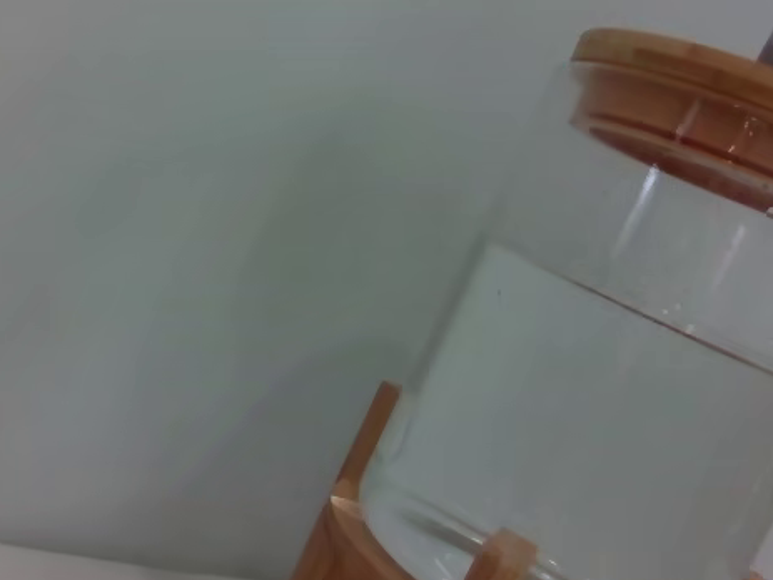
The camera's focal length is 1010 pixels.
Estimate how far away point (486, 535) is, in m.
0.382
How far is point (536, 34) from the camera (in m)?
0.514
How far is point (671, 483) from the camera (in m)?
0.361
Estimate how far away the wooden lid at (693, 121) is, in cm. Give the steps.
True size ≈ 4.3 cm
Endpoints: (674, 175), (720, 50)
Apparent size = √((720 − 674)² + (175 − 50)²) = 133 px
Depth = focal length × true size ÷ apparent size = 1010 × 4.3 ÷ 133 = 32.7 cm
